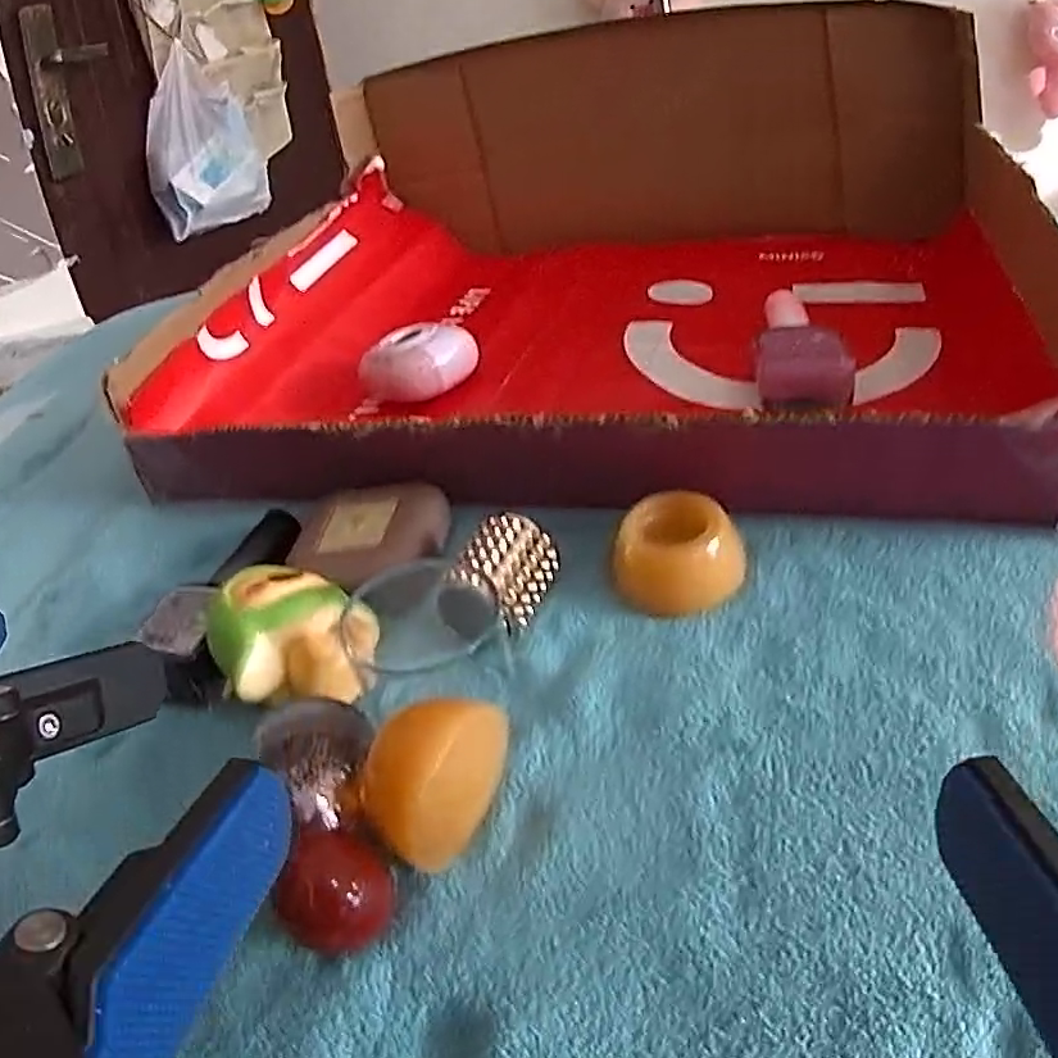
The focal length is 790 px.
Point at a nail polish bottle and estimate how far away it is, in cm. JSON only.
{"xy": [803, 364], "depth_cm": 26.6}
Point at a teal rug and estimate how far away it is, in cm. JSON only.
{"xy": [696, 1041], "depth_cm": 12.0}
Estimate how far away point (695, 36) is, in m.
0.358
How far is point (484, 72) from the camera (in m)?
0.399
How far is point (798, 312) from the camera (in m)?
0.307
